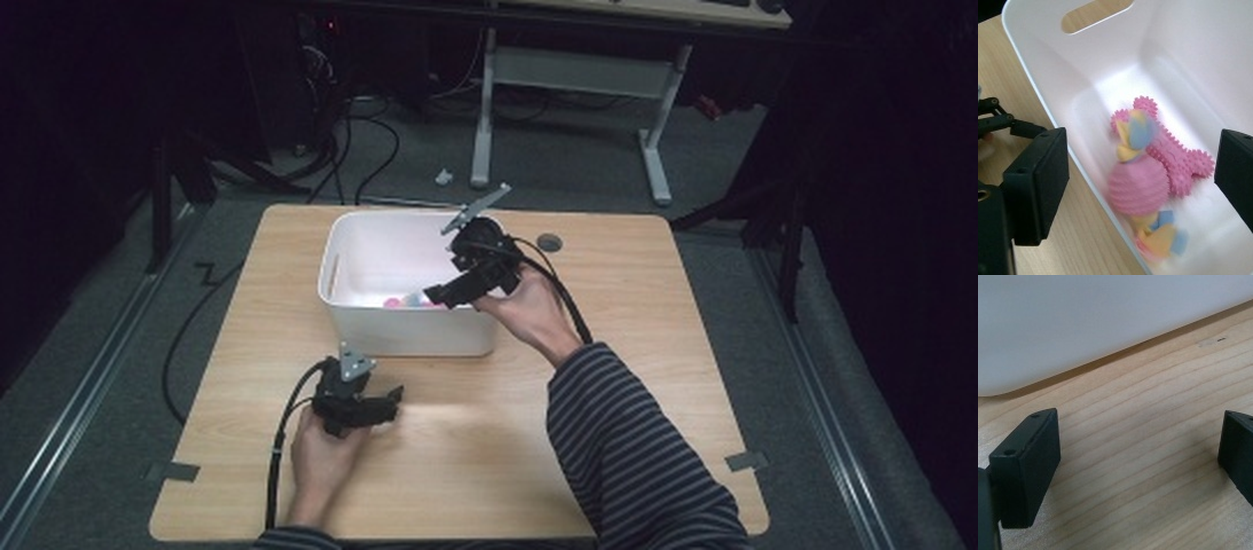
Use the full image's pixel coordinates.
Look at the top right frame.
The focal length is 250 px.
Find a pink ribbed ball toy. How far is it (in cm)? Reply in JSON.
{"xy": [1138, 189], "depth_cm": 22.2}
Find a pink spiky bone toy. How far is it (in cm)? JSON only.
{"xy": [1172, 151], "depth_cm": 24.9}
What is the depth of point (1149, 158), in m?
0.239
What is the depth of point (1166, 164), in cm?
24.7
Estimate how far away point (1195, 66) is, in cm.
29.5
